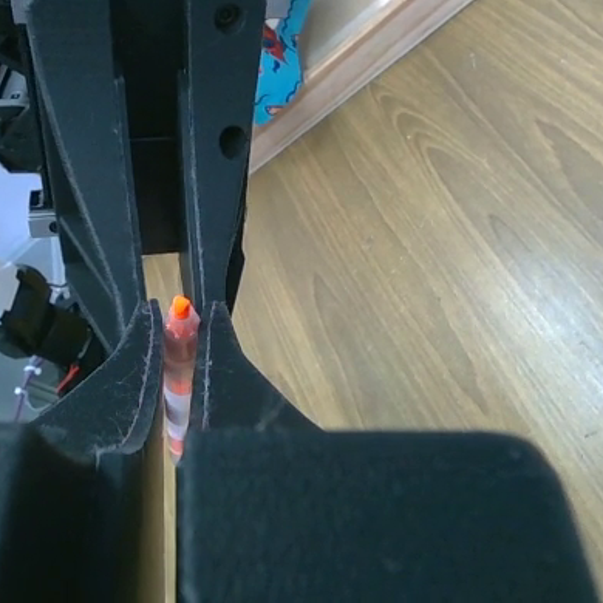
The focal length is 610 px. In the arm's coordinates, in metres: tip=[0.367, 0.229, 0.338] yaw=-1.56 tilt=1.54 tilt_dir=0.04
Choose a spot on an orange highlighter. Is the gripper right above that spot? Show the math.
Orange highlighter: pixel (183, 317)
Going straight down, the gripper lands at: (538, 534)
Gap right in the image ≈ 0.010 m (as if seen from straight overhead; perspective puts the point's pixel left of the landing spot)
Gap up in the image ≈ -0.010 m (as if seen from straight overhead; perspective puts the point's pixel above the landing spot)
Image right, in the arm's axes = (cos(yaw), sin(yaw)) = (cos(-1.56), sin(-1.56)) = (0.011, -1.000)
Image up, in the arm's axes = (-sin(yaw), cos(yaw)) = (1.000, 0.011)
Move = gap right × image right + gap up × image up = 0.010 × (0.011, -1.000) + (-0.010) × (1.000, 0.011) = (-0.010, -0.010) m
Target = tip + move = (0.367, 0.229) + (-0.010, -0.010) = (0.357, 0.219) m
Length of the move = √((-0.010)² + (-0.010)²) = 0.014 m
Lined up (within 0.02 m)? 0.014 < 0.02, so yes
